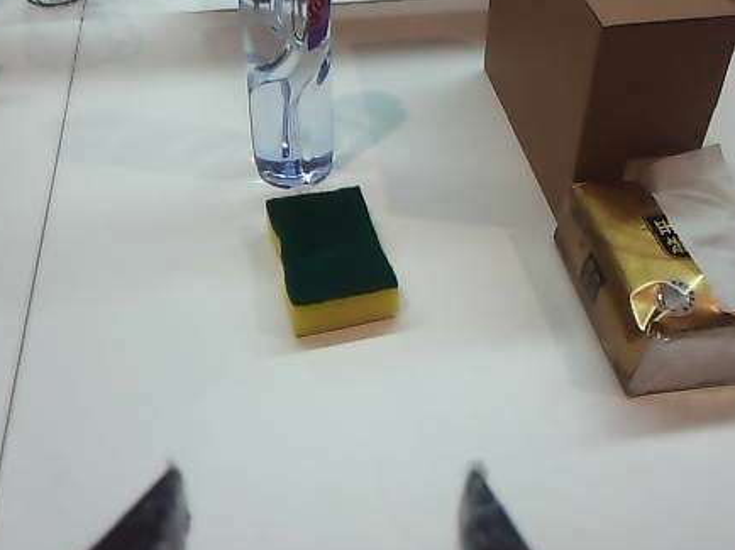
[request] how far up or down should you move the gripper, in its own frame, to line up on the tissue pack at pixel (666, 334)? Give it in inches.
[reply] 7.9 inches down
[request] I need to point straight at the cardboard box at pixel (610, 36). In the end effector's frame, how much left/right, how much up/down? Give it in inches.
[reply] 5.2 inches to the right, 2.5 inches down
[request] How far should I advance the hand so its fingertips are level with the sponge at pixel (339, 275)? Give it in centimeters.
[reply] 33.9 centimeters
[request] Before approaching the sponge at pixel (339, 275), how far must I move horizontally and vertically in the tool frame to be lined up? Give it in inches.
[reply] 1.2 inches to the left, 8.1 inches down
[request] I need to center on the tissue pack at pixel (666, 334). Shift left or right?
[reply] right
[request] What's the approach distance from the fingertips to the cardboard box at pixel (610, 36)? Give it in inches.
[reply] 15.1 inches
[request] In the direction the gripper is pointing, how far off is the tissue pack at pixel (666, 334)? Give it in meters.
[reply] 0.276 meters
